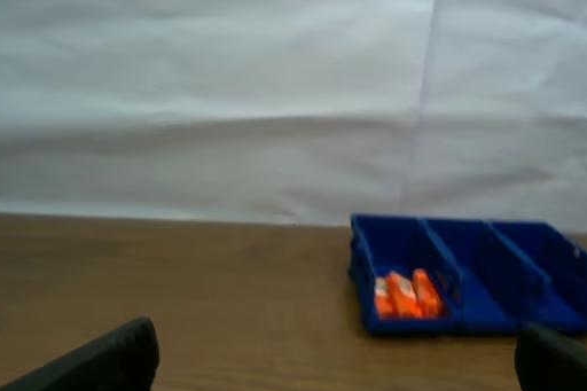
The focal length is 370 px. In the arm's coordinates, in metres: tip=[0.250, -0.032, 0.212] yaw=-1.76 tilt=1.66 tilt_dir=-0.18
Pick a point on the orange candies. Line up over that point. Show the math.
Orange candies: at (406, 294)
Where the gripper would land: below the image
Error right in the image ≈ 0.100 m
Error up in the image ≈ 0.288 m
Image right, in the arm's axes = (cos(yaw), sin(yaw)) = (cos(-1.76), sin(-1.76)) = (-0.188, -0.982)
Image up, in the arm's axes = (-sin(yaw), cos(yaw)) = (0.982, -0.188)
Move = error right × image right + error up × image up = 0.100 × (-0.188, -0.982) + 0.288 × (0.982, -0.188) = (0.264, -0.152) m
New position = tip + move = (0.250, -0.032) + (0.264, -0.152) = (0.514, -0.184) m
Distance to move = √(0.264² + (-0.152)²) = 0.305 m
Lined up before the move (within 0.02 m)? 0.305 ≥ 0.02, so no
